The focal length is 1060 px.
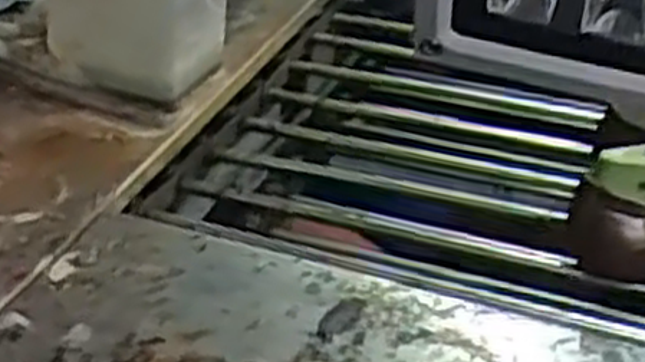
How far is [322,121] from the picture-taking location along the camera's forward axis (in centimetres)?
100.8

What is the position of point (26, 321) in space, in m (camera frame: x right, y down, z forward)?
(-0.169, 0.080, 0.601)

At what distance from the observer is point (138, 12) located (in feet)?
2.626

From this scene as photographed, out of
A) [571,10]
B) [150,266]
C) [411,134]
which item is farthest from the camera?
[411,134]

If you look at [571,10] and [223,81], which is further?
[223,81]

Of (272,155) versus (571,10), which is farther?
(272,155)

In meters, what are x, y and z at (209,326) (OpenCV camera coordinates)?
(-0.066, 0.084, 0.617)

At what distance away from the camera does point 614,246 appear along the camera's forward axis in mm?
770

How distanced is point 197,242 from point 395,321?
0.138 metres

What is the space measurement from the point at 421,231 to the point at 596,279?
158mm

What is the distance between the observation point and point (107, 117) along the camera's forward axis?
84.5 centimetres

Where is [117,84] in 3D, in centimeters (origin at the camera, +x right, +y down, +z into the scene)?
(-16.5, -7.8, 83.9)

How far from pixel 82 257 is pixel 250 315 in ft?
0.386

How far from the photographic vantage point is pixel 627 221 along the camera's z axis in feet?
2.436

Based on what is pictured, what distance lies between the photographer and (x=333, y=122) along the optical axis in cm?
101.1

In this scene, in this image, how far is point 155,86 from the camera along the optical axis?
82.6 centimetres

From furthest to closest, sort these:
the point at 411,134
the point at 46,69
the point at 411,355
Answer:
the point at 411,134
the point at 46,69
the point at 411,355

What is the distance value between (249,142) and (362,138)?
0.104m

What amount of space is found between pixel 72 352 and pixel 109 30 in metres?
0.325

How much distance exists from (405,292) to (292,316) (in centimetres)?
7.4

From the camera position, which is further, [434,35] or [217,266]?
[217,266]

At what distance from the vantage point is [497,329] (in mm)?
629

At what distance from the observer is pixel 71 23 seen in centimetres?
83.6
